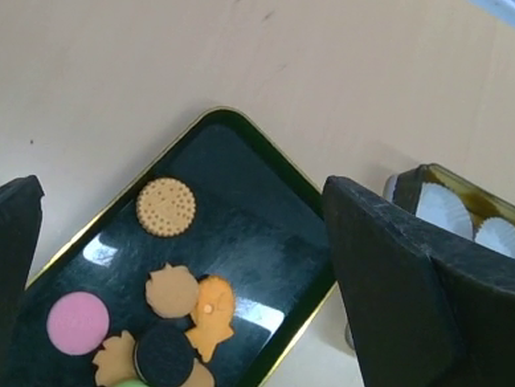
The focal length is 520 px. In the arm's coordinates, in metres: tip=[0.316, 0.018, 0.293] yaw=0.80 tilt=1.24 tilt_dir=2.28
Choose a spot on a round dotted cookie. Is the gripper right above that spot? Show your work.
Round dotted cookie: pixel (164, 202)
Where the gripper would land: (98, 264)
Gap right in the picture: about 0.050 m
Gap up in the picture: about 0.049 m
Picture right, in the arm's axes = (cos(yaw), sin(yaw)) = (cos(0.80), sin(0.80)) = (0.697, 0.717)
Picture up, in the arm's axes = (-sin(yaw), cos(yaw)) = (-0.717, 0.697)
Move = gap right * picture right + gap up * picture up = 0.050 * (0.697, 0.717) + 0.049 * (-0.717, 0.697) = (0.000, 0.070) m
New position = tip + move = (0.316, 0.018) + (0.000, 0.070) = (0.316, 0.088) m
Length of the move = sqrt(0.000^2 + 0.070^2) = 0.070 m
Lined up (within 0.02 m)? 0.070 >= 0.02, so no
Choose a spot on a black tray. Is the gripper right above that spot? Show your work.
Black tray: pixel (256, 235)
Where the gripper would land: (98, 264)
Gap right in the picture: about 0.133 m
Gap up in the picture: about 0.028 m
Picture right, in the arm's axes = (cos(yaw), sin(yaw)) = (cos(0.80), sin(0.80)) = (0.697, 0.717)
Picture up, in the arm's axes = (-sin(yaw), cos(yaw)) = (-0.717, 0.697)
Move = gap right * picture right + gap up * picture up = 0.133 * (0.697, 0.717) + 0.028 * (-0.717, 0.697) = (0.073, 0.115) m
New position = tip + move = (0.316, 0.018) + (0.073, 0.115) = (0.389, 0.133) m
Length of the move = sqrt(0.073^2 + 0.115^2) = 0.136 m
Lined up (within 0.02 m)? 0.136 >= 0.02, so no
